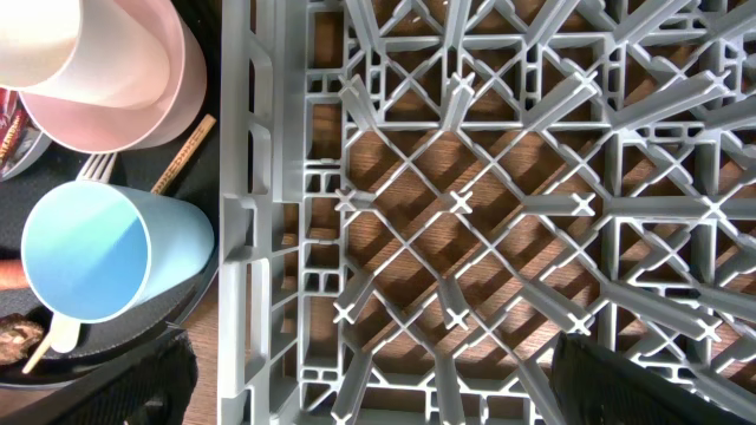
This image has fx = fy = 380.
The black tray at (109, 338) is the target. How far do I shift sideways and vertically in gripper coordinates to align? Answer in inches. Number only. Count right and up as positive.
[-8.1, -5.5]
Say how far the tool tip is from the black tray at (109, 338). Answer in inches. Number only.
11.5
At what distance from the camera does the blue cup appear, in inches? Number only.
10.2
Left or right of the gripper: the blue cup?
left
